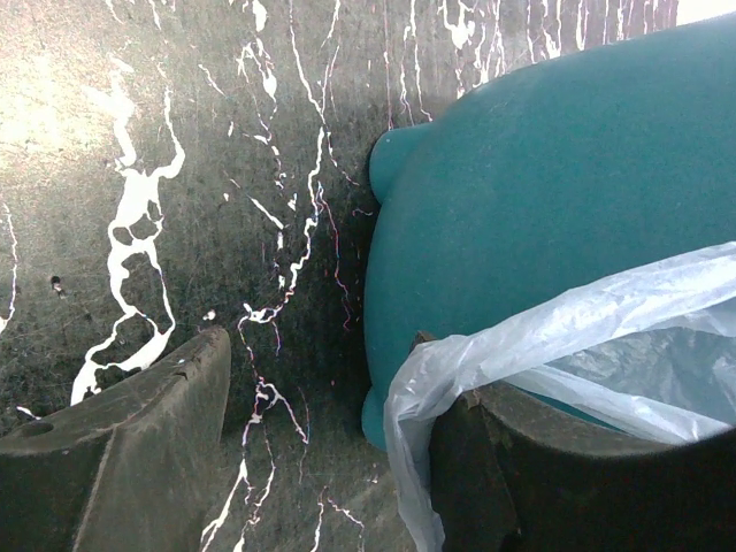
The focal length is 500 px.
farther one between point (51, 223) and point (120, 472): point (51, 223)
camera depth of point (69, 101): 4.8 inches
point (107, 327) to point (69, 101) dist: 2.4 inches
